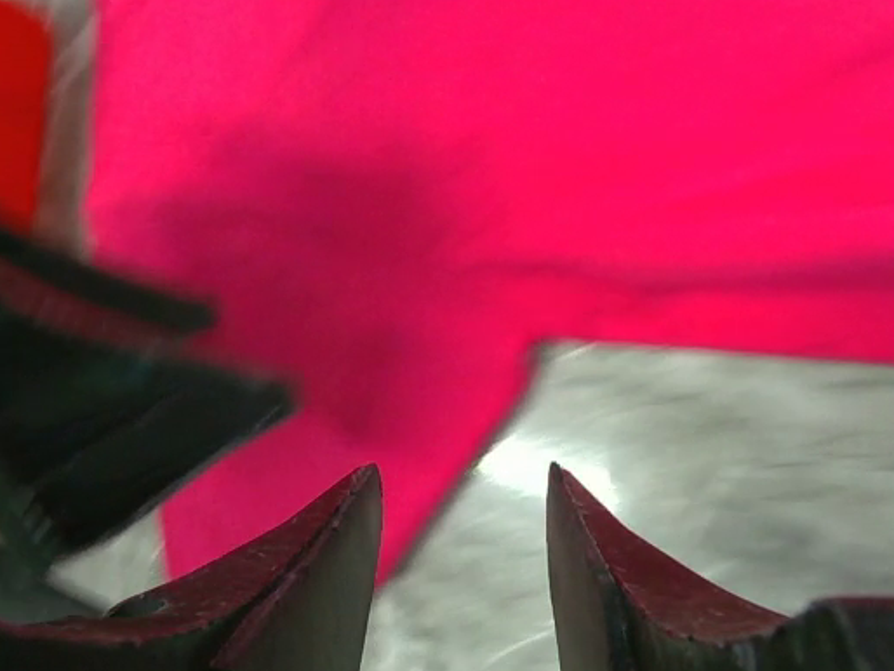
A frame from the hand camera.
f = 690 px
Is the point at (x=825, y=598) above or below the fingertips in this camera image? Below.
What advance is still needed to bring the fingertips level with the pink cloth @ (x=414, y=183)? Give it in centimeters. 13.4 cm.
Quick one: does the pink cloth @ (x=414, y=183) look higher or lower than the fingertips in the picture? Higher.
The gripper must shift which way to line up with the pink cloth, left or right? Left.
